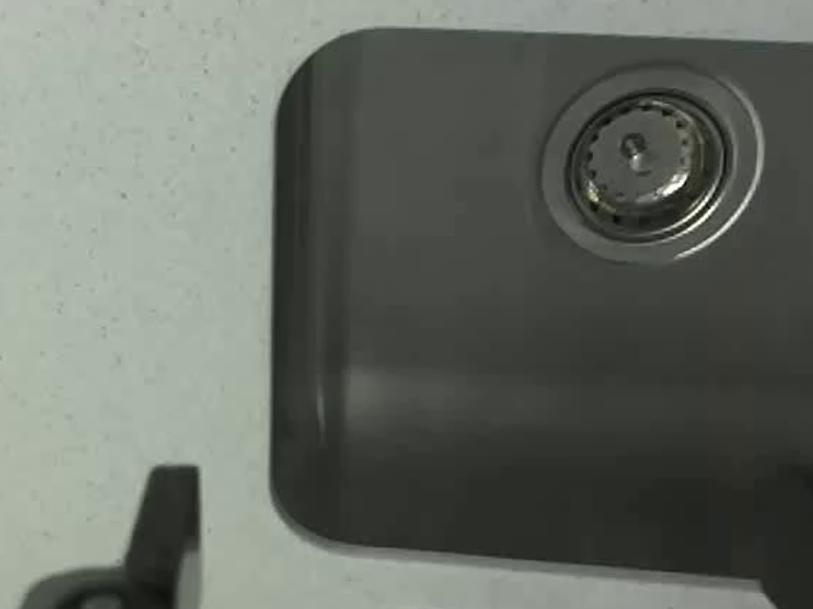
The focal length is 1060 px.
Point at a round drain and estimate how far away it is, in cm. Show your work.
Position in the image: (656, 141)
Edge pixels: (543, 164), (759, 164)
Size in the image = 759 - 543 = 216 px
True size ≈ 11.6 cm
Depth = focal length · true size / size in the image = 1060 · 11.6 / 216 = 56.9 cm
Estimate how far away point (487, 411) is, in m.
0.661
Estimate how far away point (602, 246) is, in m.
0.611
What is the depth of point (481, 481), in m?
0.631
